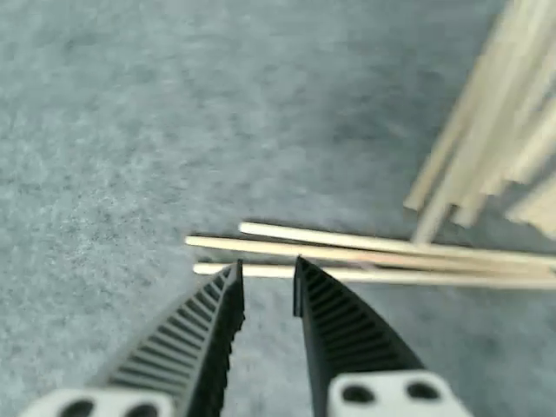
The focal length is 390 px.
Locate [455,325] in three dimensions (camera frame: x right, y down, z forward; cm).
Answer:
(9.7, 6.3, 21.3)

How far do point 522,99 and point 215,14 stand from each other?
165mm

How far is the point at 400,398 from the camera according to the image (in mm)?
71

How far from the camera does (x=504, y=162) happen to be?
0.203 meters

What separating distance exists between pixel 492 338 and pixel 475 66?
0.144 m

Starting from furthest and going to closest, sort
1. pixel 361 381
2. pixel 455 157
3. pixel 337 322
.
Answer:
pixel 455 157, pixel 337 322, pixel 361 381

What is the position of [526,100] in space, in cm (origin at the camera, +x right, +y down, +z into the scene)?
(12.8, -5.5, 20.0)

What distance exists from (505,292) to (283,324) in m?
0.120

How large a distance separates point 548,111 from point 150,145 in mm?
208

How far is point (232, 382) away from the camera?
22.2 cm

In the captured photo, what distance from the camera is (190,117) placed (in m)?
0.211

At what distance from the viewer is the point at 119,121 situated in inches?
8.38

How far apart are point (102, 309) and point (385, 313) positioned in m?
0.158

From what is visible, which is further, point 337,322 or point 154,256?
point 154,256

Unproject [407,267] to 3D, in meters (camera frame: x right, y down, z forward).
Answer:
(0.070, 0.031, 0.211)

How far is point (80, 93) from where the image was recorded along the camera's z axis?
213 millimetres

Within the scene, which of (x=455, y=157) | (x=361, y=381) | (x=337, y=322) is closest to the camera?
(x=361, y=381)

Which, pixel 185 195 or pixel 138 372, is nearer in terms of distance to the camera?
pixel 138 372

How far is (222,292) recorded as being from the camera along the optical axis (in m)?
0.109

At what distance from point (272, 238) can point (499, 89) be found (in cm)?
14.0

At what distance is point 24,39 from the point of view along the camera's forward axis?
212 millimetres

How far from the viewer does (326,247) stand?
214mm

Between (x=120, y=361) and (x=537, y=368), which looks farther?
(x=537, y=368)
